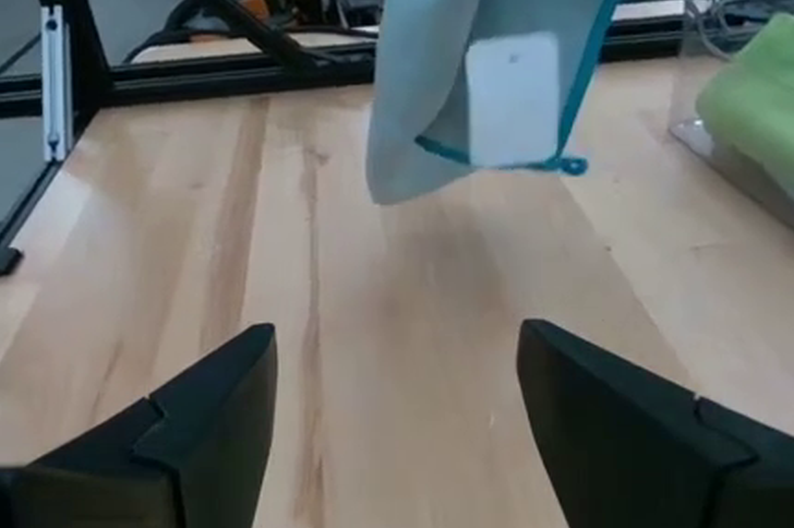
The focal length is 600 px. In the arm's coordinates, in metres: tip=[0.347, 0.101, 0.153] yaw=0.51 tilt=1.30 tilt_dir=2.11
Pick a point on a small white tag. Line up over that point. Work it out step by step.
Small white tag: at (516, 98)
Spot straight below the gripper: below the picture
Error right in the picture ≈ 0.072 m
Error up in the picture ≈ 0.202 m
Picture right, in the arm's axes = (cos(yaw), sin(yaw)) = (cos(0.51), sin(0.51)) = (0.873, 0.488)
Picture up, in the arm's axes = (-sin(yaw), cos(yaw)) = (-0.488, 0.873)
Move = error right × picture right + error up × picture up = 0.072 × (0.873, 0.488) + 0.202 × (-0.488, 0.873) = (-0.036, 0.211) m
Target = tip + move = (0.347, 0.101) + (-0.036, 0.211) = (0.311, 0.312) m
Distance to move = √((-0.036)² + 0.211²) = 0.214 m
Lined up before moving (within 0.02 m)? 0.214 ≥ 0.02, so no
